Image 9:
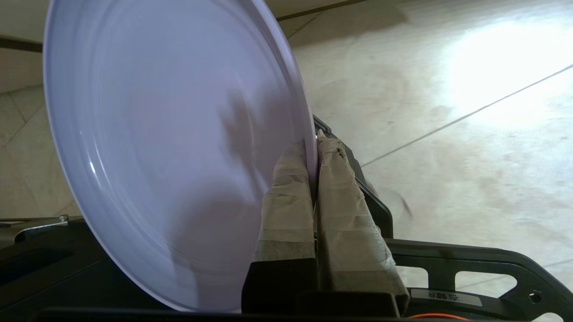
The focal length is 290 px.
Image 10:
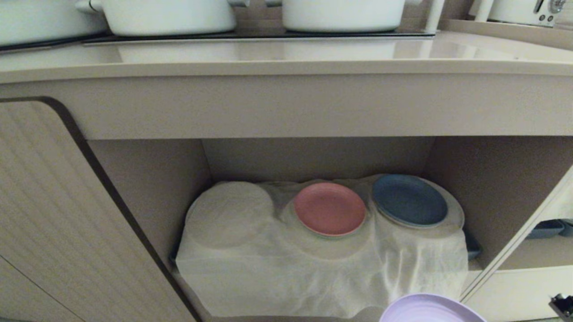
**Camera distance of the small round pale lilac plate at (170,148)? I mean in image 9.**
I'd estimate 19.1 cm.

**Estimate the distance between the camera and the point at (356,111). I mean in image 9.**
About 61.6 cm from the camera.

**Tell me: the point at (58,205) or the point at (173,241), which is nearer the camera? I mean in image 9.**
the point at (173,241)

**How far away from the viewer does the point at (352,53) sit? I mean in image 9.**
That's 59.5 cm.

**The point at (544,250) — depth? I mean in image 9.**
I'd estimate 53.7 cm.

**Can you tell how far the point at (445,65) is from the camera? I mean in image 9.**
The camera is 54.0 cm from the point at (445,65).

